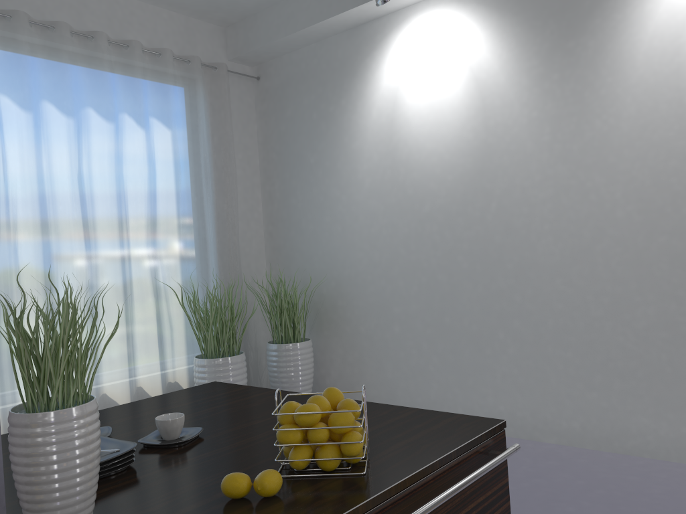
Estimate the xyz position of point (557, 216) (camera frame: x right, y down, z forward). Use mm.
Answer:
(1394, -263, 3856)

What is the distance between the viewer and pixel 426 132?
4465 mm

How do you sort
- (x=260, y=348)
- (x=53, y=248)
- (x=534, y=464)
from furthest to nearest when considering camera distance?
(x=260, y=348) → (x=53, y=248) → (x=534, y=464)

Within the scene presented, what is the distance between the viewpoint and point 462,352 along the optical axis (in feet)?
14.3

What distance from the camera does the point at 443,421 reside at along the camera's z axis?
165 centimetres

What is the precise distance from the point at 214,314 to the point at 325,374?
137cm

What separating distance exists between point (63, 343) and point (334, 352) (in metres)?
4.17

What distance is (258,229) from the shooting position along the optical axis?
562 cm

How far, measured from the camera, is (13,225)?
3.91 meters

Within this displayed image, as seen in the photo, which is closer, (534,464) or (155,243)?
(534,464)

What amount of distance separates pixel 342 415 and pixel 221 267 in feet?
13.3

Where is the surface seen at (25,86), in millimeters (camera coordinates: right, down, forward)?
(-2121, -1137, 3964)

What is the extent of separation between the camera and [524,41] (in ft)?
13.0

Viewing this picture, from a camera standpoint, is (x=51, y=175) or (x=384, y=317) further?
(x=384, y=317)

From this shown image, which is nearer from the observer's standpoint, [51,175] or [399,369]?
[51,175]

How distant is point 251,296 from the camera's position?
5513mm

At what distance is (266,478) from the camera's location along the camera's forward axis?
1.19 meters

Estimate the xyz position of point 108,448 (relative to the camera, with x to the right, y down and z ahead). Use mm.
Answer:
(-578, 472, 1467)

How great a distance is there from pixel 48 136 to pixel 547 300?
3.59 m

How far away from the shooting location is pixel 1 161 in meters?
3.86

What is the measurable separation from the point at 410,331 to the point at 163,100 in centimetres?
271

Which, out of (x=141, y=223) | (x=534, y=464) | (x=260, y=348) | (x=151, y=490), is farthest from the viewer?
(x=260, y=348)

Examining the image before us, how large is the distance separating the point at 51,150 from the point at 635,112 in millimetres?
3817
